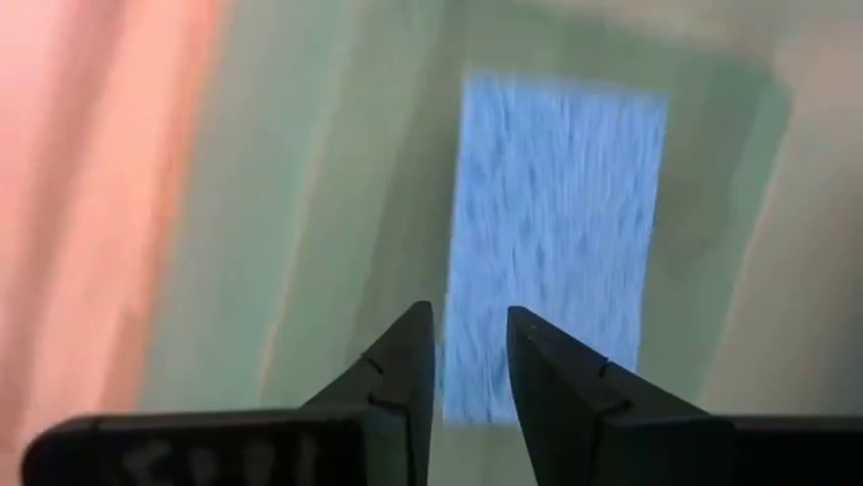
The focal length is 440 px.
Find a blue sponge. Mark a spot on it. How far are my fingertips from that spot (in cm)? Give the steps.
Where the fingertips would meet: at (475, 324), depth ≈ 11.0 cm
Blue sponge: at (561, 139), depth ≈ 11.8 cm
Forward = object depth - fingertip depth = 11.8 - 11.0 = 0.8 cm
Right of the fingertips ≈ 2.4 cm
Down from the fingertips ≈ -4.8 cm
Distance = sqrt(forward^2 + right^2 + down^2) = sqrt(0.8^2 + 2.4^2 + (-4.8)^2) = 5.4 cm
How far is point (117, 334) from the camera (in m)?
0.147
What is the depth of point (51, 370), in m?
0.146
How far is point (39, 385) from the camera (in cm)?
14.6
